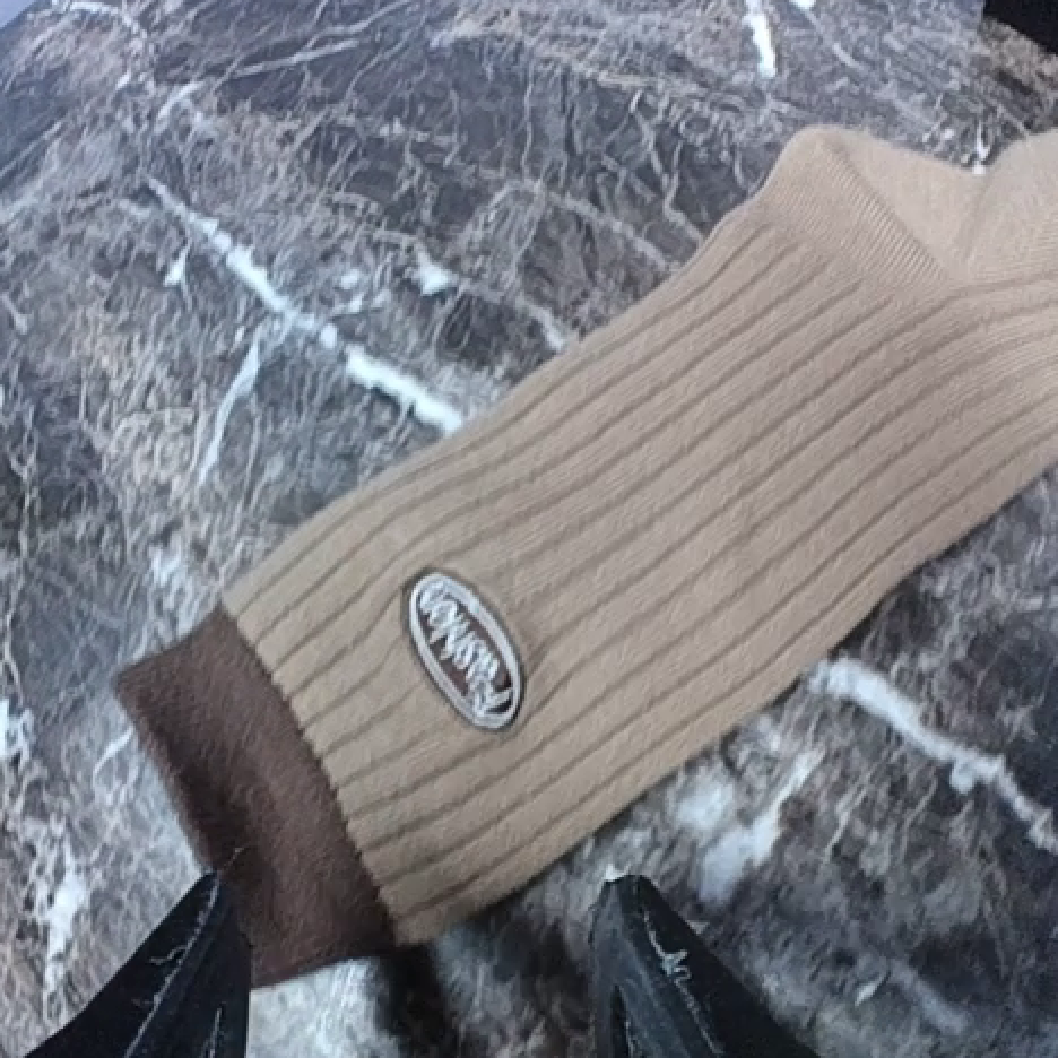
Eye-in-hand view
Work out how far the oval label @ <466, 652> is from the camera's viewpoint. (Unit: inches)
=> about 5 in
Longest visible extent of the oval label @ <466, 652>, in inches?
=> about 1 in
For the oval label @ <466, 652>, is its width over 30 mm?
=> no
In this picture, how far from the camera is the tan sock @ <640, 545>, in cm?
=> about 12 cm
